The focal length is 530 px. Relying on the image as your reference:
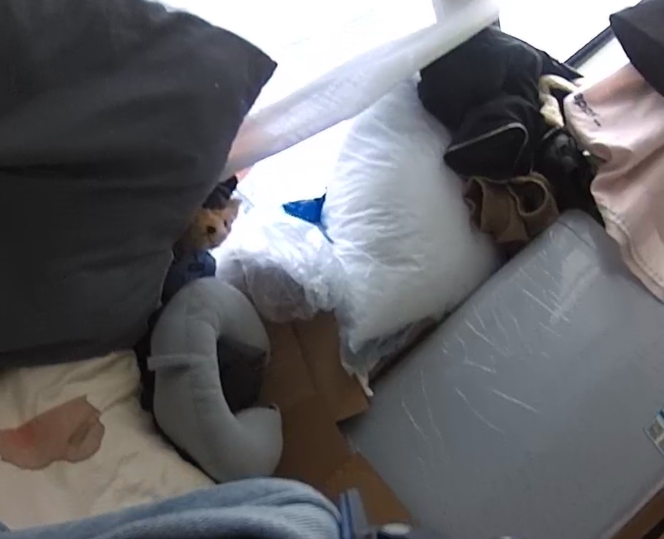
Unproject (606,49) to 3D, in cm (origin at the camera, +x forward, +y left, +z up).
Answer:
(129.5, -78.7, 69.2)

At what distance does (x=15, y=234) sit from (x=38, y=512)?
0.28 meters

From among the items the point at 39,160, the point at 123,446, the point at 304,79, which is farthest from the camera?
the point at 304,79

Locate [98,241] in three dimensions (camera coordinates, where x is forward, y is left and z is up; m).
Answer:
(0.541, 0.256, 0.040)

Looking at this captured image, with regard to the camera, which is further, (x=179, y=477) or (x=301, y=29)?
(x=301, y=29)

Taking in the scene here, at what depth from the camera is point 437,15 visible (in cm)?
80.3

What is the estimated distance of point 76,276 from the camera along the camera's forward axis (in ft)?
1.75

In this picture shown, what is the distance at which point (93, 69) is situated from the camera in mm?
452

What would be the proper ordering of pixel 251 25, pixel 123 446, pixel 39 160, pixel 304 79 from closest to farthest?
1. pixel 39 160
2. pixel 123 446
3. pixel 251 25
4. pixel 304 79

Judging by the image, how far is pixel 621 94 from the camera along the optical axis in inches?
31.71

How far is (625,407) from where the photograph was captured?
702 mm

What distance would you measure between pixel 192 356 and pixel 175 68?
0.34 metres

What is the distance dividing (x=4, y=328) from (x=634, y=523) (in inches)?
43.78

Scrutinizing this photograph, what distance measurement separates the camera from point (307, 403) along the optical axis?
0.82m

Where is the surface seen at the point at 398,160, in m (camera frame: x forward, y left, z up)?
(0.855, -0.110, 0.184)

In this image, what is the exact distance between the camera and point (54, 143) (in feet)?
1.42

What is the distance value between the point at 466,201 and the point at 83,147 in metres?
0.60

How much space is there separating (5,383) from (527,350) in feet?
2.44

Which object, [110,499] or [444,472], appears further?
[444,472]

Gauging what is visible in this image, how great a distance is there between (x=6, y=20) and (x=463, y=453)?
2.657ft

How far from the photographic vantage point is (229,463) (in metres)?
0.64

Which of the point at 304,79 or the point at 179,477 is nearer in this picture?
the point at 179,477

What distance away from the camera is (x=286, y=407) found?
2.707ft
